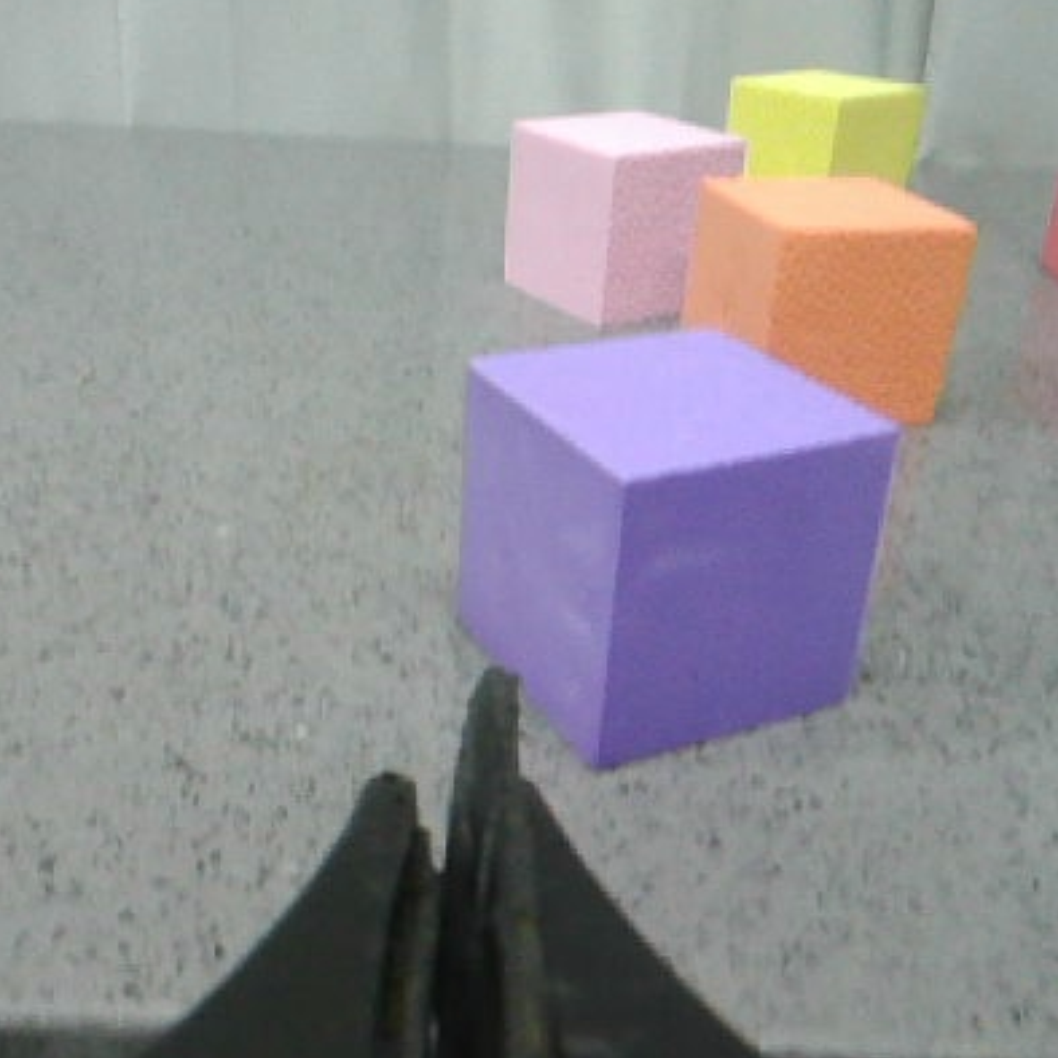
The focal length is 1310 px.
Suppose an object were set at the exact midpoint of the purple cube @ (672, 498) and the orange foam cube @ (833, 272). Would it show up left of the purple cube @ (672, 498) in the image?
no
If the top block @ (812, 122) and the orange foam cube @ (833, 272) were towed in a line straight toward the camera, would the orange foam cube @ (833, 272) be in front?
yes
If objects were handed over in order from the top of the image to the bottom, which of the purple cube @ (672, 498) or the top block @ (812, 122) would be handed over first?
the top block
Which way, left or right, should the view swing so the shot moves off the purple cube @ (672, 498) and onto the orange foam cube @ (833, 272)?
right
Would the lens need a longer focus distance for the purple cube @ (672, 498) than for the orange foam cube @ (833, 272)?
no
Pushing the top block @ (812, 122) rightward: does that bring it nearer the image centre?
no
